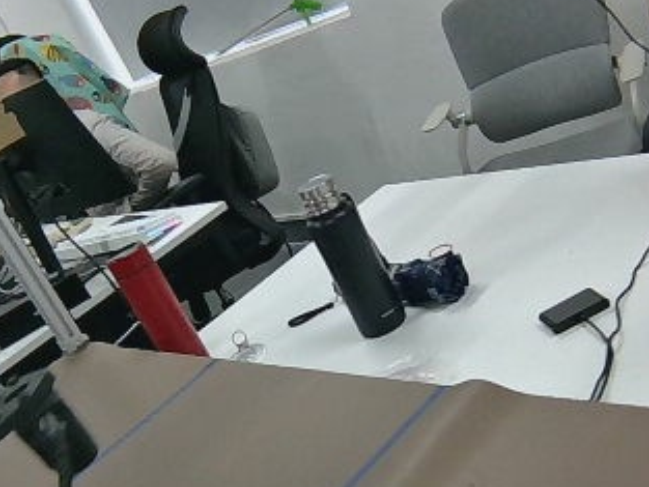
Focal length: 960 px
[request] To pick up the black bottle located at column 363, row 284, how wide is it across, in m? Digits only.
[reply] 0.066
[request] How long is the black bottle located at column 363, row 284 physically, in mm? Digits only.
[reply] 229
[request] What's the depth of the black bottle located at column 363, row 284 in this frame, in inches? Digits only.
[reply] 50.0
